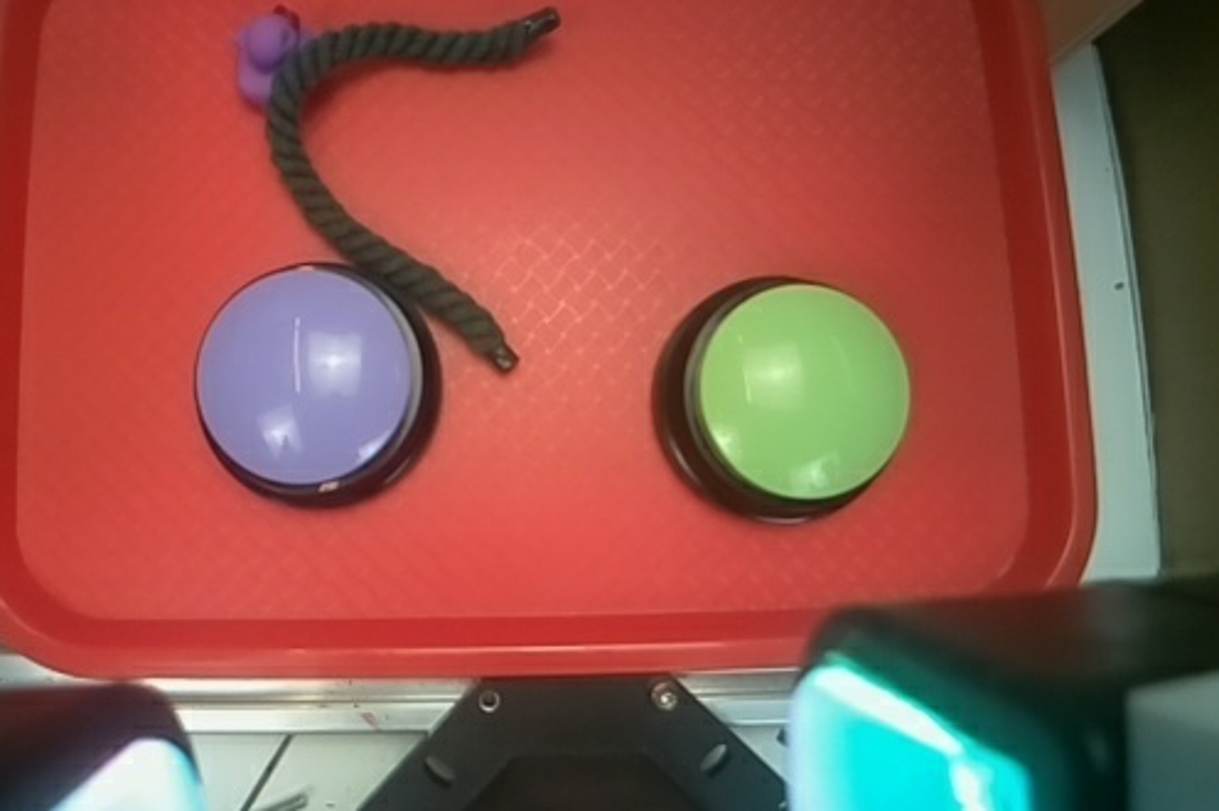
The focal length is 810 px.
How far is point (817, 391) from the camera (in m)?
0.255
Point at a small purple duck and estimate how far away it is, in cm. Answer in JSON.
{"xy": [269, 45], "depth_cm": 28.8}
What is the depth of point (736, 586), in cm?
28.7
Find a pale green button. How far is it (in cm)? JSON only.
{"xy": [802, 384], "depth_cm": 25.5}
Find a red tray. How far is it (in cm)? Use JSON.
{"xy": [571, 578], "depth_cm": 28.6}
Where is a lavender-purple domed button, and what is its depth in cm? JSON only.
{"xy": [315, 369], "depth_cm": 26.3}
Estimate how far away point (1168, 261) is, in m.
0.293
